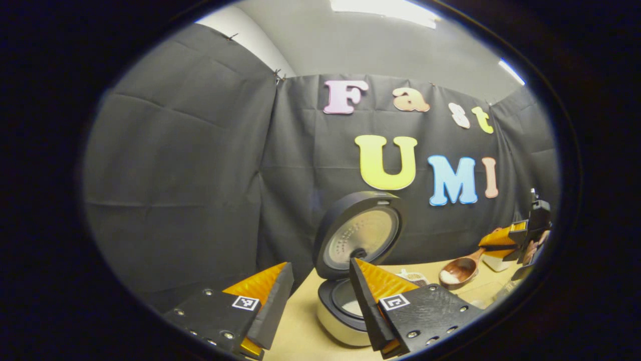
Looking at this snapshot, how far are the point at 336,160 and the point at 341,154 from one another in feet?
0.152

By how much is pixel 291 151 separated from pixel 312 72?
2470 mm

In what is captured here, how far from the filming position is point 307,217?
836mm

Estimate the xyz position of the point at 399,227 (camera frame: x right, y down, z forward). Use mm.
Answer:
(215, 138, 381)

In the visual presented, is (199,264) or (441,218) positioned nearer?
(199,264)

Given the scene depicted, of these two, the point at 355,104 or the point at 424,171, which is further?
the point at 355,104

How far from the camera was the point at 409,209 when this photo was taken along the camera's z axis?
2.499 feet

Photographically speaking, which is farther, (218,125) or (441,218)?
(441,218)

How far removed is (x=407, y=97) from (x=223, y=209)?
1.346 meters

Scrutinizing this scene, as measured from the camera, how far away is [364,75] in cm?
93.3

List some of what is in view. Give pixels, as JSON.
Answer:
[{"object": "wooden spoon", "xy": [458, 269]}, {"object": "rice cooker", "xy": [345, 313]}, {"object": "bench", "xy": [300, 331]}]

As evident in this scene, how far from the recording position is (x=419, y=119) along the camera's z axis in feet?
2.640

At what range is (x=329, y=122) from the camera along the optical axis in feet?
2.944

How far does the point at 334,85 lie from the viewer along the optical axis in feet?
3.076

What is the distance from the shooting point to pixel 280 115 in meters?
0.949

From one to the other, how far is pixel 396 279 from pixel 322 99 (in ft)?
3.635

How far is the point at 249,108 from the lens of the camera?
79.5cm

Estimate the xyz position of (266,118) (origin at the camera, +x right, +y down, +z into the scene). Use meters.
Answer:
(-0.356, -0.491, 0.942)
